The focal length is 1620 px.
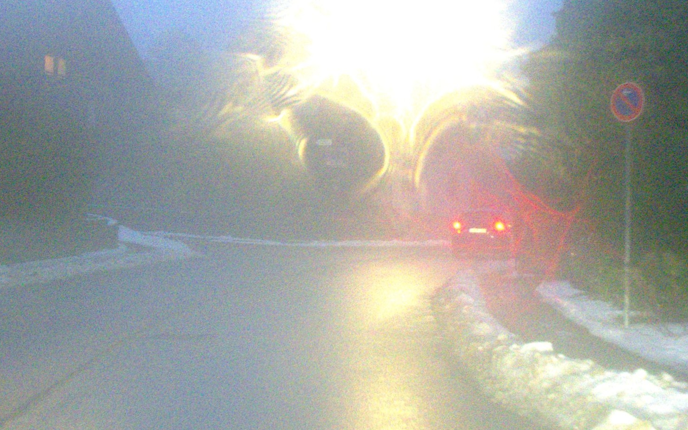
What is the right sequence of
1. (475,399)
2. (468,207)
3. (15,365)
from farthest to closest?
(468,207), (15,365), (475,399)

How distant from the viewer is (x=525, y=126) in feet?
94.4

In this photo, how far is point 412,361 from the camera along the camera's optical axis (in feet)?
50.8

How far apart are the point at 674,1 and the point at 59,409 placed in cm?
1810

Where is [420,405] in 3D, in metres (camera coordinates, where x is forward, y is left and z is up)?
(12.01, -0.57, -1.40)

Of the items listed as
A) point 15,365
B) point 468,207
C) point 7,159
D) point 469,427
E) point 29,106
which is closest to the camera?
point 469,427

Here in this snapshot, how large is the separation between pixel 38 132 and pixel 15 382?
20197 mm

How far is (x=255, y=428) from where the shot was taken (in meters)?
10.6

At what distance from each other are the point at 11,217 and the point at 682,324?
1662 centimetres

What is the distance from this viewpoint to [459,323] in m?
19.3

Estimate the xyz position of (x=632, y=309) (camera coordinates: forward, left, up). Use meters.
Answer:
(19.71, -3.52, -1.15)

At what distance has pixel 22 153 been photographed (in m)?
30.6

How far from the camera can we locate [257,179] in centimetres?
5584

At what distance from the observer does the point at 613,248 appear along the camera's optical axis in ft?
60.1

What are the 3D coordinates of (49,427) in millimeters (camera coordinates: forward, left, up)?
(10571, 1930, -1381)

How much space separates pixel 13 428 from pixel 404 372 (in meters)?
4.54

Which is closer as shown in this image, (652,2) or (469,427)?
(469,427)

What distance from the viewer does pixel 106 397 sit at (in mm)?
12175

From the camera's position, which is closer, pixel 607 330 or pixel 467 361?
pixel 467 361

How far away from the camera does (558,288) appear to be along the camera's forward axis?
87.0ft

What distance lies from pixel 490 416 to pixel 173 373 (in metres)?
3.41

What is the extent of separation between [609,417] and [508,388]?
2194 mm

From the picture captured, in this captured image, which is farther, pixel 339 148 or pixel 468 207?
pixel 339 148
